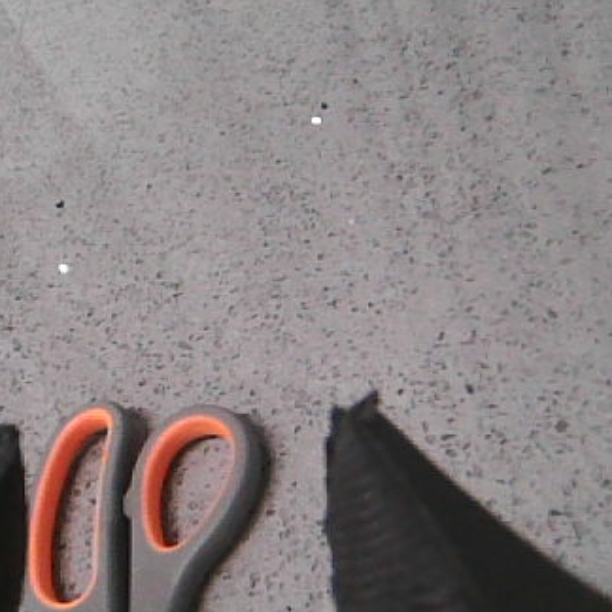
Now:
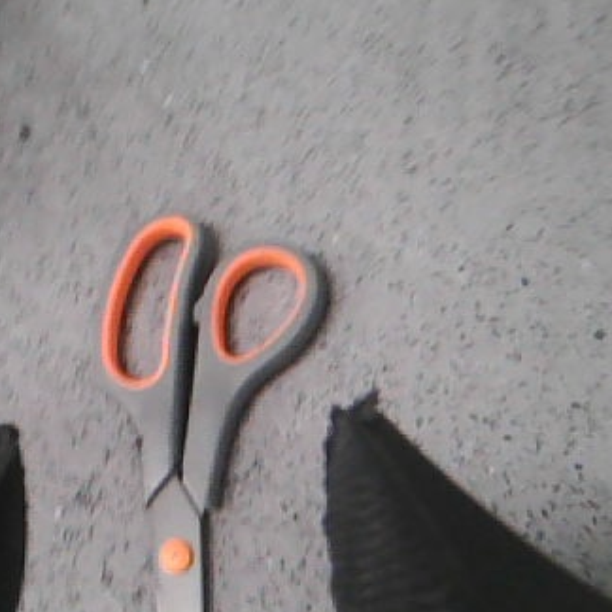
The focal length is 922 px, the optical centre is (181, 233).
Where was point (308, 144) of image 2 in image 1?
[227, 302]
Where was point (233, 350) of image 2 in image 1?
[173, 540]
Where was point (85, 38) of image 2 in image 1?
[7, 257]
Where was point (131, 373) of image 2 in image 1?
[67, 596]
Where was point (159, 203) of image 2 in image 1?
[86, 400]
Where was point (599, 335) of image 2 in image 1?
[561, 426]
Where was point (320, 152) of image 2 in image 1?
[239, 307]
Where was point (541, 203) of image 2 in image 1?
[469, 303]
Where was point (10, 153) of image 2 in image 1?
out of view
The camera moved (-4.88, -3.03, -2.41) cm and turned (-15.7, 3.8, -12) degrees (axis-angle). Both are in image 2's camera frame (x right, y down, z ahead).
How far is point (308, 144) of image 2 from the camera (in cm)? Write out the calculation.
Same point in image 1: (227, 302)
Lens distortion: small
Corrected for the turn = (227, 302) rotated by (15.7, -3.8, 12) degrees = (177, 50)
Parallax in x = 177 - 308 = -131 px
Pixels from centre = 177 - 181 = -4 px
Depth = (focal length * move right - pixels from centre * move ahead) / parallax = (922 * (-4.88) - (-4) * (-2.41)) / (-131) = (-4499.36 - 9.64) / (-131) = -4509 / (-131) = 34.4 cm
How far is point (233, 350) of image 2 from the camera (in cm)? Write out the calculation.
Same point in image 1: (173, 540)
Lens distortion: small
Corrected for the turn = (173, 540) rotated by (15.7, -3.8, 12) degrees = (79, 265)
Parallax in x = 79 - 233 = -154 px
Pixels from centre = 79 - 181 = -102 px
Depth = (focal length * move right - pixels from centre * move ahead) / parallax = (922 * (-4.88) - (-102) * (-2.41)) / (-154) = (-4499.36 - 245.82) / (-154) = -4745.18 / (-154) = 30.8 cm
